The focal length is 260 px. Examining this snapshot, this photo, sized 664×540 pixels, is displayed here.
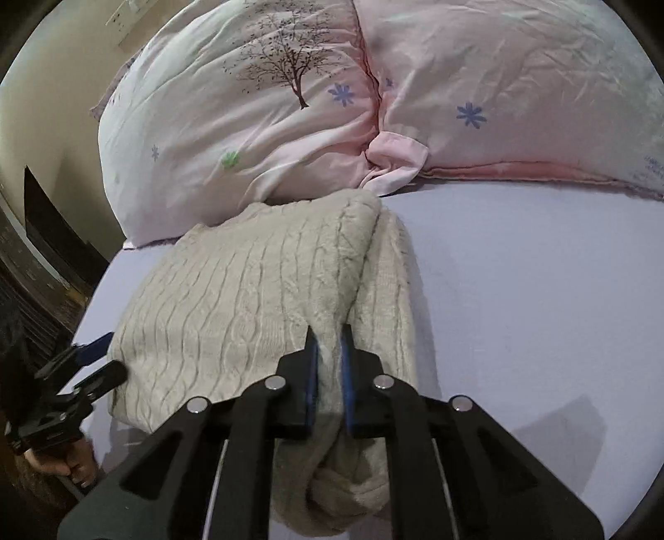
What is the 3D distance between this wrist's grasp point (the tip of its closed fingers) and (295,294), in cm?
3.1

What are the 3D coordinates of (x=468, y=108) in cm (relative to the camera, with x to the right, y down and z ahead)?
(11.7, -13.8, 15.8)

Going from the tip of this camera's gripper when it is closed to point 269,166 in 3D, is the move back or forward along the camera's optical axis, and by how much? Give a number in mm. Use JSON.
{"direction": "forward", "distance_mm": 107}

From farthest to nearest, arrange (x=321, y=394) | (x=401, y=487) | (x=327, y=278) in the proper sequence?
(x=327, y=278) > (x=321, y=394) > (x=401, y=487)

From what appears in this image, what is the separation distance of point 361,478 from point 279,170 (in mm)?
248

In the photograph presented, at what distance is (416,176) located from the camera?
0.758ft

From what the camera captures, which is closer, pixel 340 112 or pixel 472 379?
pixel 472 379

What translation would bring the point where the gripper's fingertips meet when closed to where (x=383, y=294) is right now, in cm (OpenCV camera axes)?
(2.7, -2.5, 0.1)

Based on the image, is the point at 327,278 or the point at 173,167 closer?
the point at 327,278

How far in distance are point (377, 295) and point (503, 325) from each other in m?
0.083

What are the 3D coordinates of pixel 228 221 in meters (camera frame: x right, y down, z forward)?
(-0.116, -0.059, 0.274)

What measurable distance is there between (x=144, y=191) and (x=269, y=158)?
0.200 meters

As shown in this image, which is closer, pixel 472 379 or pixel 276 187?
pixel 472 379

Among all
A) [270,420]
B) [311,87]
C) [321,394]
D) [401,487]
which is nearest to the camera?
[401,487]

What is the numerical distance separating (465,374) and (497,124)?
0.656 feet

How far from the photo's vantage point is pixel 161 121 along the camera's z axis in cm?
20.6

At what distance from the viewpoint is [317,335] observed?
4.31 inches

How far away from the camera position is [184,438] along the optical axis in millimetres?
50

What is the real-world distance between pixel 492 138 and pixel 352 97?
13.8cm

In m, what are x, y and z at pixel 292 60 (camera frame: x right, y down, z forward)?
(-0.035, -0.200, 0.177)

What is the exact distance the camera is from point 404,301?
128 millimetres

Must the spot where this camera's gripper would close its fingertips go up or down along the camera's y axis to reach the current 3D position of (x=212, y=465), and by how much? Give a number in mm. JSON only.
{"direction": "down", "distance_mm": 20}

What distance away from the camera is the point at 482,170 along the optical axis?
19.9cm

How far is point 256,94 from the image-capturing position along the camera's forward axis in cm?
19.7

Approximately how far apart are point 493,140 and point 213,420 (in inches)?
10.51

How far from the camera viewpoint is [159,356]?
13.3 cm

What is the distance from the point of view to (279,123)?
0.704ft
